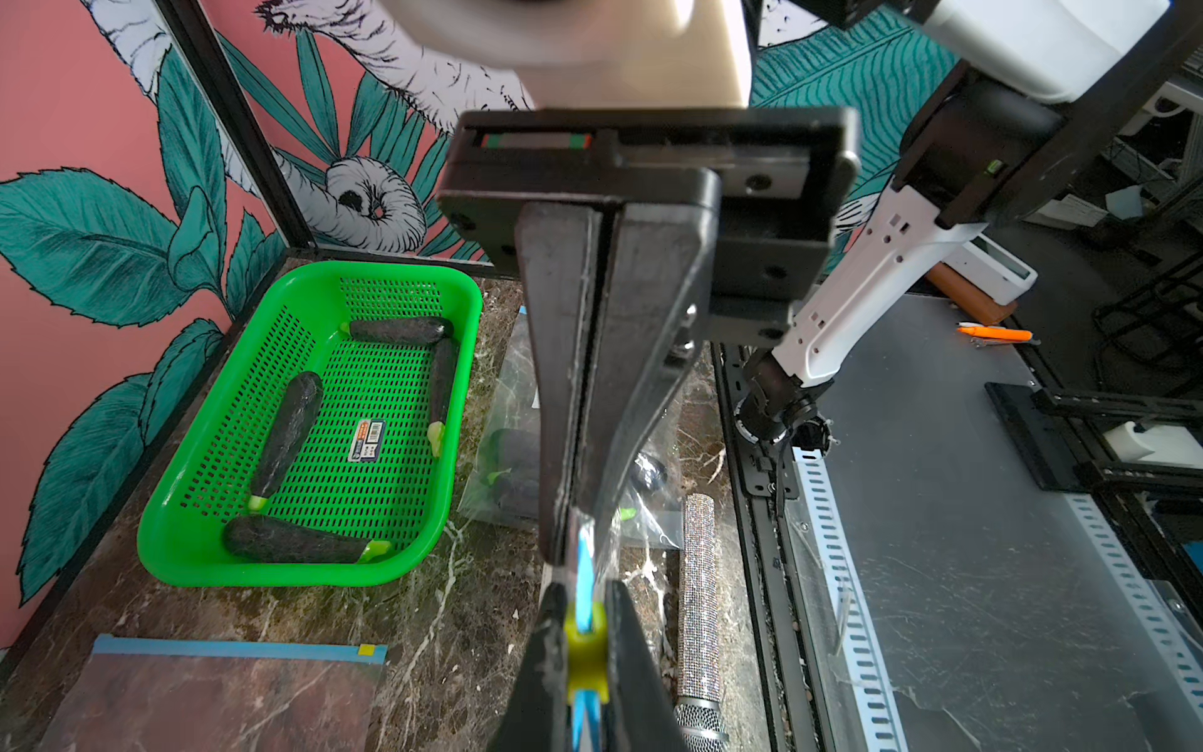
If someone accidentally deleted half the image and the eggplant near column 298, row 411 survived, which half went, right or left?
Right.
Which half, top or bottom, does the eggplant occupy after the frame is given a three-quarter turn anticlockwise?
Top.
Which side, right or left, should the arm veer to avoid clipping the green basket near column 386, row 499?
Right.
